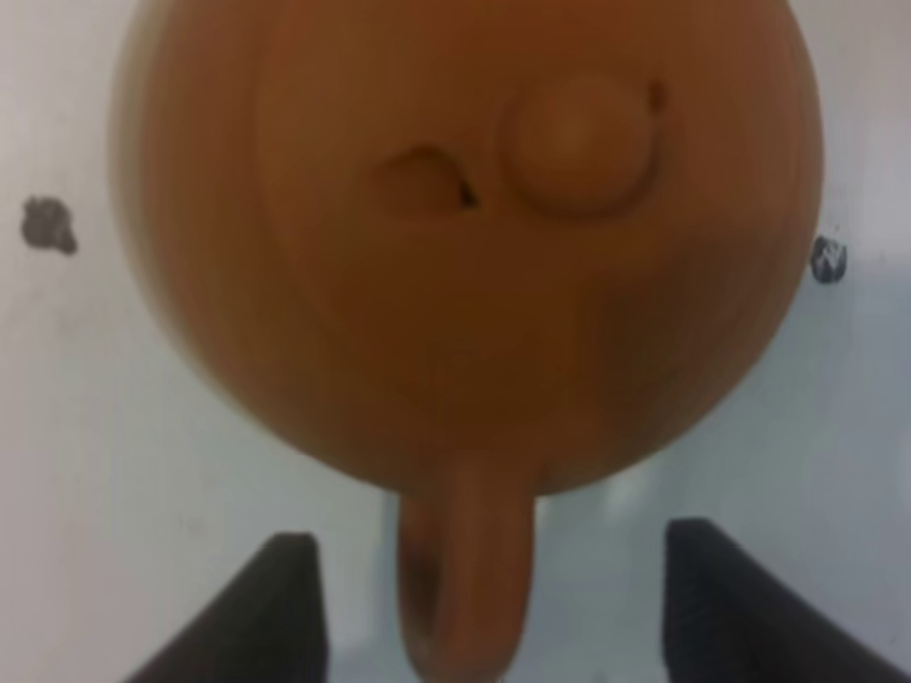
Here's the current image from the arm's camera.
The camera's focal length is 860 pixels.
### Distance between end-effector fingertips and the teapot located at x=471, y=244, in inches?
That's about 2.1 in.

